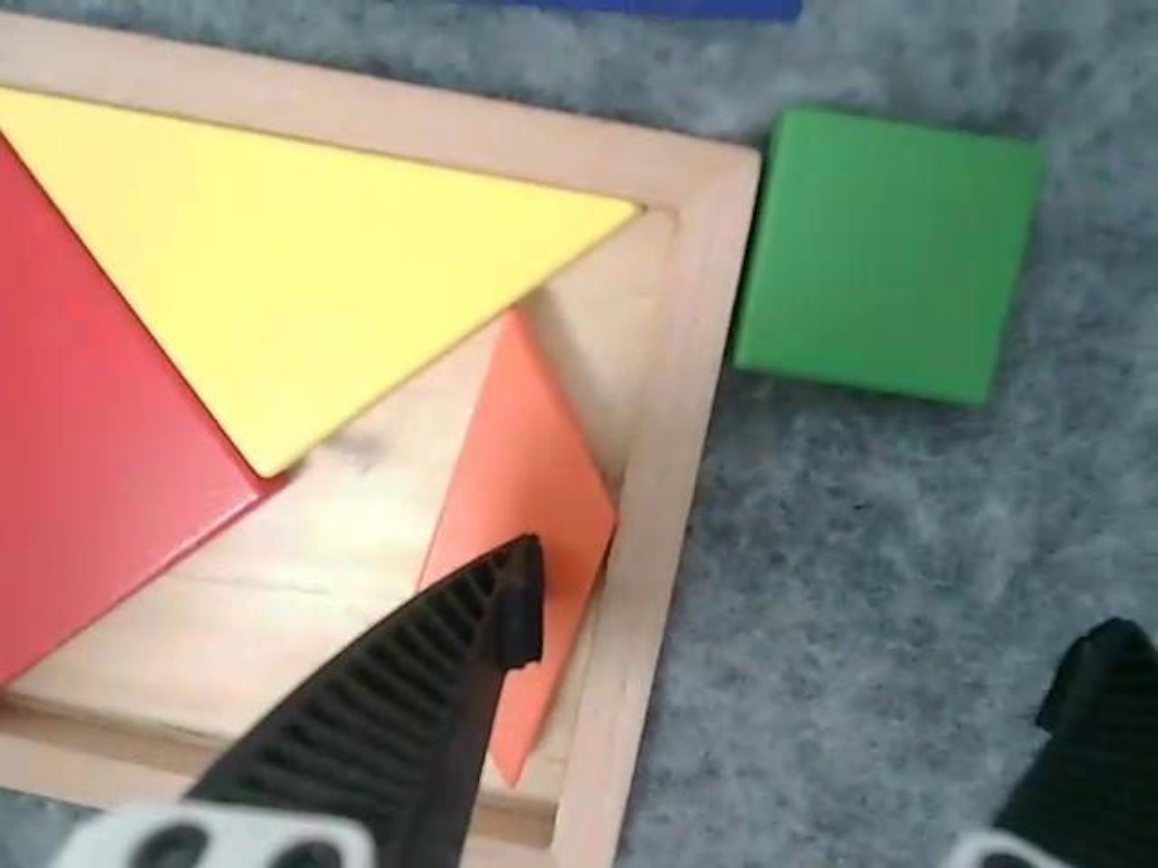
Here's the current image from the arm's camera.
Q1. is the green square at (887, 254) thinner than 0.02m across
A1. no

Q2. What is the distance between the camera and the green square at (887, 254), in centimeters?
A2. 11.3cm

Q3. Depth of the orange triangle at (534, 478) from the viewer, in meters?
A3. 0.135m

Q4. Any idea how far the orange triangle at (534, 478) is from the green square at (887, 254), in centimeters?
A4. 6.3cm

